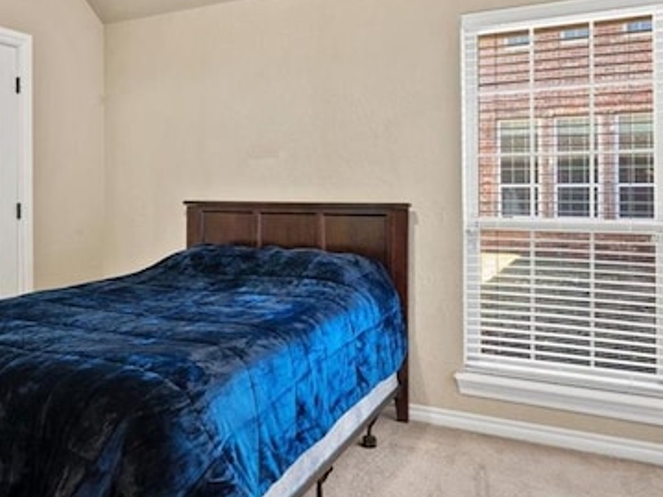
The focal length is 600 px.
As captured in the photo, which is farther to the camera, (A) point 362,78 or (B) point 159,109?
(B) point 159,109

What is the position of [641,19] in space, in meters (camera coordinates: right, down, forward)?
(1.43, -1.07, 2.81)

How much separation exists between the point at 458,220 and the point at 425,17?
1104 mm

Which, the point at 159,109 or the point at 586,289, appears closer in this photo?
the point at 586,289

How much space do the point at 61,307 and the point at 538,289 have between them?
222 cm

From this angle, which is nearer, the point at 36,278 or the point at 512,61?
the point at 512,61

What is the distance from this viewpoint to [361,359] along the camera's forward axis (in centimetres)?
262

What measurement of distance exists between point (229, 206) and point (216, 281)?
830 millimetres

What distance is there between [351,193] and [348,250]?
0.33 metres

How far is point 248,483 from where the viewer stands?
164cm

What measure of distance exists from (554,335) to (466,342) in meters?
0.43

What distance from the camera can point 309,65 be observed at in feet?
11.5

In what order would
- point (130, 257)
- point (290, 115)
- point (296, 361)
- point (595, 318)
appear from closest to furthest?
point (296, 361), point (595, 318), point (290, 115), point (130, 257)

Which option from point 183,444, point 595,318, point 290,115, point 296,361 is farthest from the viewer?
point 290,115

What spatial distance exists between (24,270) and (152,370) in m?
2.49

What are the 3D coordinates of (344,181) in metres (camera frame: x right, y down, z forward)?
(0.07, -0.39, 3.48)

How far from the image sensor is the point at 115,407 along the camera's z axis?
59.2 inches

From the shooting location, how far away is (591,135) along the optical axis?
9.55 ft

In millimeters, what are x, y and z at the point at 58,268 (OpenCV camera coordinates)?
(-1812, 131, 3921)

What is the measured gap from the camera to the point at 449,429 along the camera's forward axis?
3.28m

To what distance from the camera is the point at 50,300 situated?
252 cm

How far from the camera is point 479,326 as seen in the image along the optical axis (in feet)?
10.7

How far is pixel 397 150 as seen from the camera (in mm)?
3321
